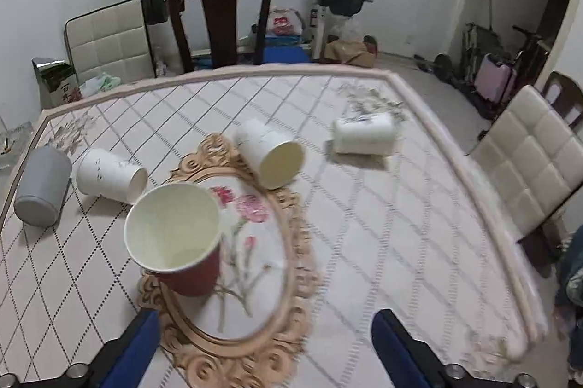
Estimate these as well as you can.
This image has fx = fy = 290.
How wide does the hand have to open to take the lettered white cup at (271, 152), in cm?
Answer: 6.6 centimeters
At what distance from the camera does the lettered white cup at (271, 152) appear, in cm?
Answer: 33.3 centimeters
